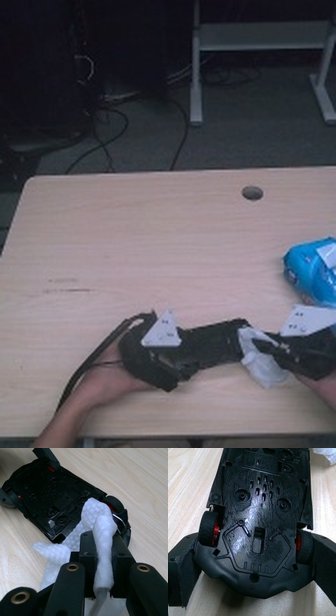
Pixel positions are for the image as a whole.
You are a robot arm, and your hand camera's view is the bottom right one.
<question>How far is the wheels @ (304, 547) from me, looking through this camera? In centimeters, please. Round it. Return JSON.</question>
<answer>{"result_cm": 8}</answer>
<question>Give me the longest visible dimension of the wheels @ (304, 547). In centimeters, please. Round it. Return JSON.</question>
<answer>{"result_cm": 2}</answer>
